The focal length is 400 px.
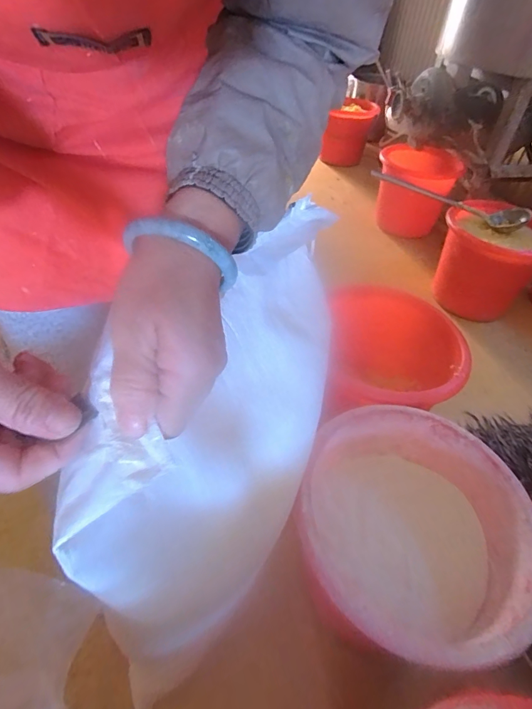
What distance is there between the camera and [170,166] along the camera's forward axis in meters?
0.233

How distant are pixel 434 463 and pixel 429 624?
0.224 meters

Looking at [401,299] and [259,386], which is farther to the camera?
[401,299]

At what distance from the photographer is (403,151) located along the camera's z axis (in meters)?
1.546

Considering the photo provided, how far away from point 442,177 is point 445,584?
1408mm

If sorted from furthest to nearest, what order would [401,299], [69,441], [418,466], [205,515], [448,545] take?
1. [401,299]
2. [418,466]
3. [448,545]
4. [205,515]
5. [69,441]

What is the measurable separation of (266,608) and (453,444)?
44.3cm

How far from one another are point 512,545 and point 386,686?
32.2cm

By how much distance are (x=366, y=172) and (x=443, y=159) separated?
0.291m

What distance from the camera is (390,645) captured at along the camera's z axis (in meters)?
0.459

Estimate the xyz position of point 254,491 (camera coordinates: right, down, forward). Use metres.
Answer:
(-0.011, 0.127, 0.384)

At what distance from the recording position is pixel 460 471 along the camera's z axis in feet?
2.134

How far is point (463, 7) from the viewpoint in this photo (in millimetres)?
1158

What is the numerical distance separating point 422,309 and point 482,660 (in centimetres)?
60.8

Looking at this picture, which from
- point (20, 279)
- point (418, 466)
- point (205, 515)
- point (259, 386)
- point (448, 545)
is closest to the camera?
point (205, 515)

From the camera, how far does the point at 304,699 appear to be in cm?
66.5

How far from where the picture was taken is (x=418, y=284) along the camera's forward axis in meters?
1.460

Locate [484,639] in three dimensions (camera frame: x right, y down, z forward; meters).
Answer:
(0.247, 0.319, 0.472)

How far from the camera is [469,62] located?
1.176 meters

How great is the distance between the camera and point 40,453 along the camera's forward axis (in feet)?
0.664

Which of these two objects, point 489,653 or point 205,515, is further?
point 489,653

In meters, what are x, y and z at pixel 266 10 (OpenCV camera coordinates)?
(0.000, -0.212, 0.227)

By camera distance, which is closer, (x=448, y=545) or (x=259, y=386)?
(x=259, y=386)
